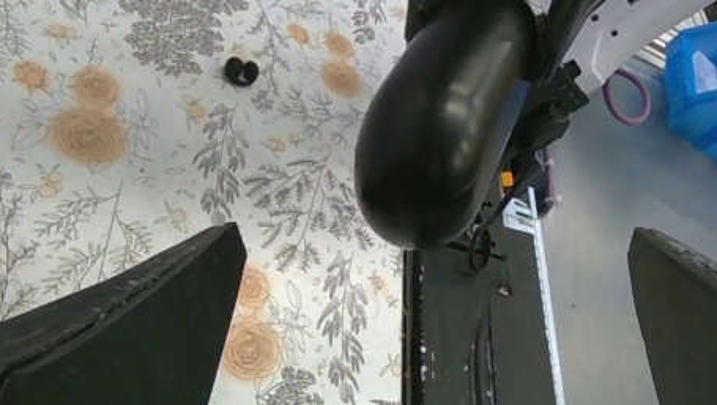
[request] What's the camera's distance to the point at column 22, row 70 in mm? Leave out the unit.
[reply] 461
[request] What is the depth value of the point at column 95, row 199 in mm? Leave out the unit.
[reply] 440
[request] How far off is the point at column 421, row 279 from whoever took this picture in mm? Leave out the unit.
[reply] 520
